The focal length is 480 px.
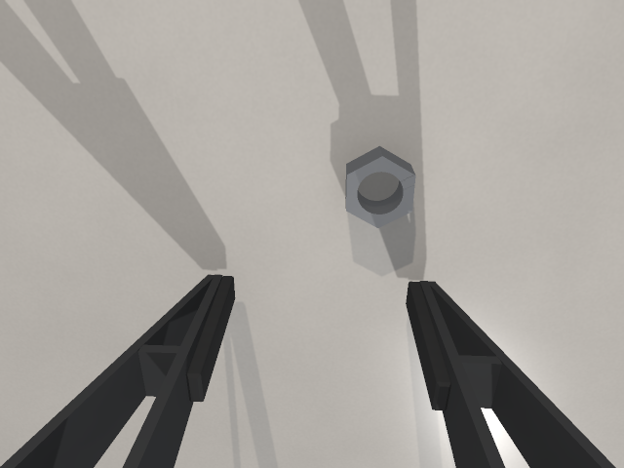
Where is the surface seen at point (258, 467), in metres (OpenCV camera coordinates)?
(-0.015, 0.068, 0.138)

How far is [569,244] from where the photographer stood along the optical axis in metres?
0.101

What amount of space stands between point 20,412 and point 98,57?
10.2 centimetres

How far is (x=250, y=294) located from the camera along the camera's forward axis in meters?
0.111

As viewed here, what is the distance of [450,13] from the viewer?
82 mm

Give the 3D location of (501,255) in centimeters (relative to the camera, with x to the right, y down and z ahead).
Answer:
(4.1, 0.5, 10.3)

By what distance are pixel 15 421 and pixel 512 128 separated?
14.9 cm

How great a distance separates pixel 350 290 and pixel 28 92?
0.077 m

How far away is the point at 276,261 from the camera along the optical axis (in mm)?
107

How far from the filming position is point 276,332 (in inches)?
4.55

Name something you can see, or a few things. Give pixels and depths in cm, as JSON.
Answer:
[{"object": "nut", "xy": [385, 206], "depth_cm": 9.5}]

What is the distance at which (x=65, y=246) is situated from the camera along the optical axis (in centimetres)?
10.7

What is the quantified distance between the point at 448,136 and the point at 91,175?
73mm

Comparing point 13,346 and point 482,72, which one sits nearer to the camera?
point 482,72

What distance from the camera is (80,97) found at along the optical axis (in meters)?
0.092

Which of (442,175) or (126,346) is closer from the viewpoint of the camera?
(442,175)

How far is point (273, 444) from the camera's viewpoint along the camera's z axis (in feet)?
0.438
